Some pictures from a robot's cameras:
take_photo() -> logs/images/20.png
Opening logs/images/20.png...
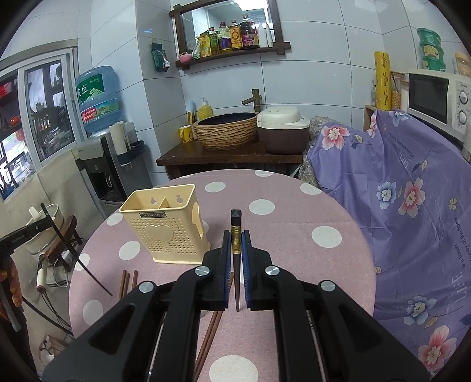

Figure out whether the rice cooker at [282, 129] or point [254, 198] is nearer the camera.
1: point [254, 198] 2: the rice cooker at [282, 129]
1
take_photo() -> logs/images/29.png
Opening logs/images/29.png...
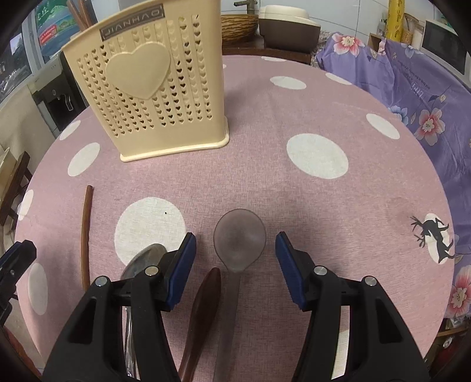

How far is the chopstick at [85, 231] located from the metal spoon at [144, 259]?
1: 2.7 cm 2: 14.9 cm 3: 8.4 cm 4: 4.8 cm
3
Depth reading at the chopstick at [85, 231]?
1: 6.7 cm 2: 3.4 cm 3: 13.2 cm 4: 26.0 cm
3
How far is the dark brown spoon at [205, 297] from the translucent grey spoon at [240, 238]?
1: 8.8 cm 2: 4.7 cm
2
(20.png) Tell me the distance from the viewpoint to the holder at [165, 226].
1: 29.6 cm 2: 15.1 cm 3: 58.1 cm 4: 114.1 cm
1
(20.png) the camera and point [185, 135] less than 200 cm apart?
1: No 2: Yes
2
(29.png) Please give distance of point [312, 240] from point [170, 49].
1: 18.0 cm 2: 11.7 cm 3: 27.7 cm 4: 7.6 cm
1
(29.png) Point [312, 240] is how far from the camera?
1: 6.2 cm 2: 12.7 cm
2
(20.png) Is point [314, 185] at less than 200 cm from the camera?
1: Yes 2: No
1
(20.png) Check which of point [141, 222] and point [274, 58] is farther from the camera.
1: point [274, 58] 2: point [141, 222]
1
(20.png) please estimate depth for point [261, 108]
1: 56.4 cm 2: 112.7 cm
2
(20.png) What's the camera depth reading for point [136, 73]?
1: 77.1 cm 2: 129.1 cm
1
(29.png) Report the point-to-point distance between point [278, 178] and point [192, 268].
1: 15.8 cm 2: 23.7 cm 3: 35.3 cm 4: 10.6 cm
4
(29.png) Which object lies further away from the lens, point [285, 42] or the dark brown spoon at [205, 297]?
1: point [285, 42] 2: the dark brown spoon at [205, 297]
1
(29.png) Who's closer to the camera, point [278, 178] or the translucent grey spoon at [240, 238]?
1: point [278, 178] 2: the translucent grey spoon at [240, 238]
2
